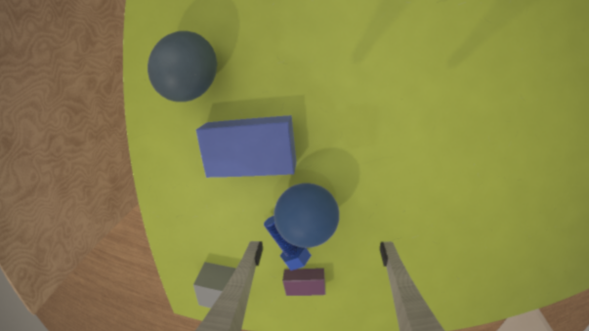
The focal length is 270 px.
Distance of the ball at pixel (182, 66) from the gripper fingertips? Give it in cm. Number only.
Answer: 17.1
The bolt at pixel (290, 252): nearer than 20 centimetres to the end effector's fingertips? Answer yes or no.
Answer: yes
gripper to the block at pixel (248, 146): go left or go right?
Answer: left
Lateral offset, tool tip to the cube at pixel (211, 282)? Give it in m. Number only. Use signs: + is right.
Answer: -0.142
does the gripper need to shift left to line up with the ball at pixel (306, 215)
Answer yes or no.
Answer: yes
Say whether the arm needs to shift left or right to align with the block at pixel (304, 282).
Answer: left
